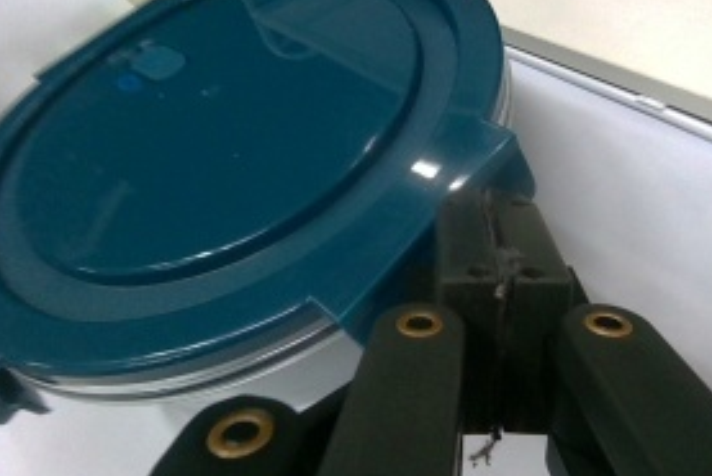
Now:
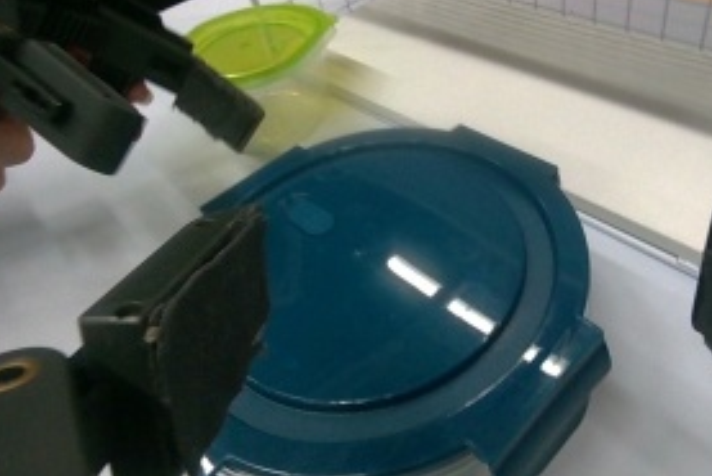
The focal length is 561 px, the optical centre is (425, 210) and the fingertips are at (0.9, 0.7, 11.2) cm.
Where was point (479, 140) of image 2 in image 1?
out of view
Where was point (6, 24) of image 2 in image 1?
out of view
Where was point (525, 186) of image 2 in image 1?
out of view
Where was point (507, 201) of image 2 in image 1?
[403, 7]
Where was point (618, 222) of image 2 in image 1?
[568, 58]
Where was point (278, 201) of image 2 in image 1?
[124, 54]
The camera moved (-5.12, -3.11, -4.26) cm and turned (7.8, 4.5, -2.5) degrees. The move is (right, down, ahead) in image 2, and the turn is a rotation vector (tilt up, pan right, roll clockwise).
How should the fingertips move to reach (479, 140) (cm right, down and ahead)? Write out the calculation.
Match in image 1: out of view, so can't triangulate
Estimated depth ≈ 22.2 cm
Right of the camera = (x − centre x) × depth ÷ focal length = (479 − 425) × 22.2 ÷ 561 = 2.1 cm
Down from the camera = (y − centre y) × depth ÷ focal length = (140 − 210) × 22.2 ÷ 561 = -2.8 cm
From the fingertips = (right, down, depth) − fingertips = (2.1, -2.8, 22.2) − (0.9, 0.7, 11.2) = (1.2, -3.5, 11.0) cm
Between the fingers? no
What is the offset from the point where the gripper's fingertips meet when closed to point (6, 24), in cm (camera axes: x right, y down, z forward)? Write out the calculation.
Match in image 1: out of view, so can't triangulate
Estimated depth ≈ 18.2 cm
Right of the camera ≈ -13.8 cm
Down from the camera ≈ -6.1 cm
From the fingertips = (right, down, depth) − fingertips = (-13.8, -6.1, 18.2) − (0.9, 0.7, 11.2) = (-14.7, -6.8, 7.0) cm
Between the fingers? no
